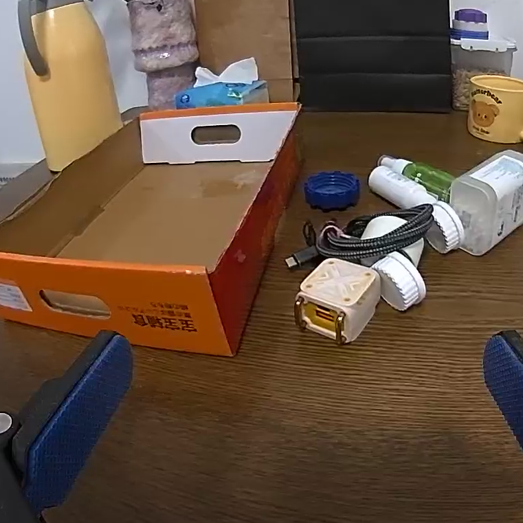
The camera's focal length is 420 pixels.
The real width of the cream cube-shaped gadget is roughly 4.9 centimetres.
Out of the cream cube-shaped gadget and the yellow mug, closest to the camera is the cream cube-shaped gadget.
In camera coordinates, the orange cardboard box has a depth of 22.9 centimetres.
